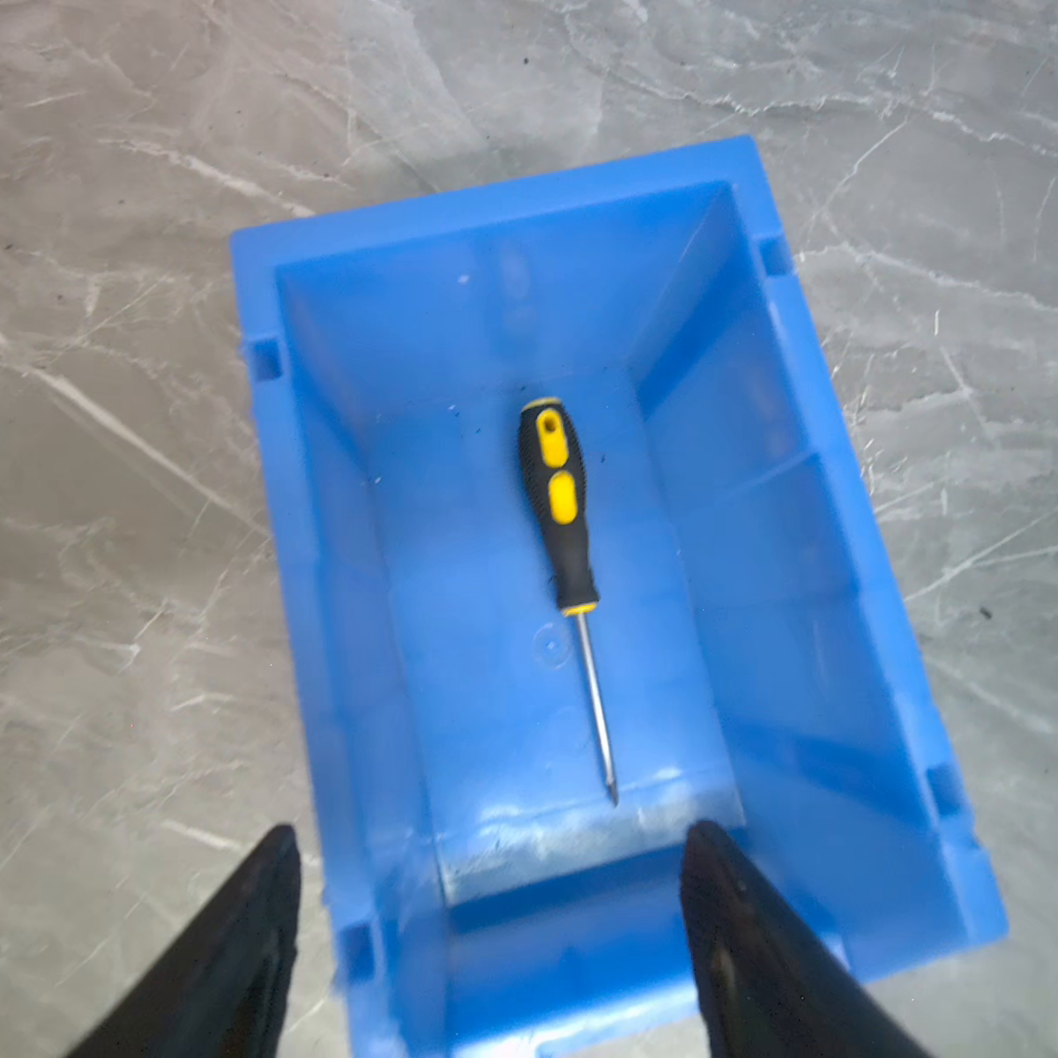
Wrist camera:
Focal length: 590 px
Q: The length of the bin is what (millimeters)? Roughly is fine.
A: 237 mm
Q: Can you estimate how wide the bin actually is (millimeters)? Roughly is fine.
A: 151 mm
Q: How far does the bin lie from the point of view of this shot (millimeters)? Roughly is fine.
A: 208 mm
